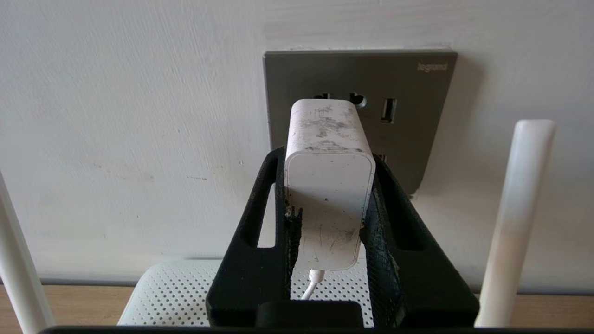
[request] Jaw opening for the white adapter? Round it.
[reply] 0.03 m
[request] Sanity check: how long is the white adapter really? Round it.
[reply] 0.07 m
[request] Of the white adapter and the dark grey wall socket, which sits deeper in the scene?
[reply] the dark grey wall socket
